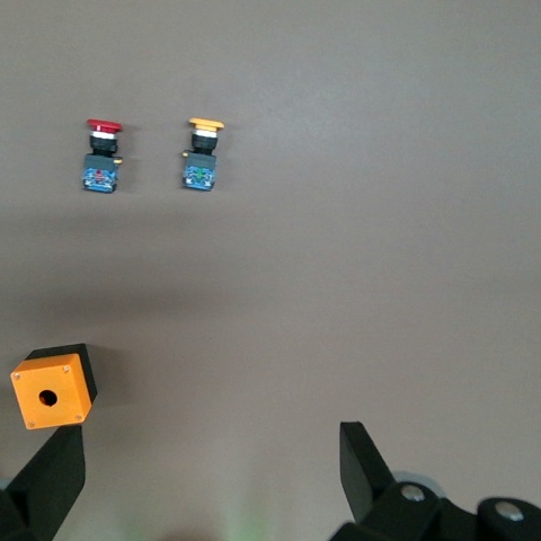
In this image, the orange box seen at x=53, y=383 sits on the gripper's left.
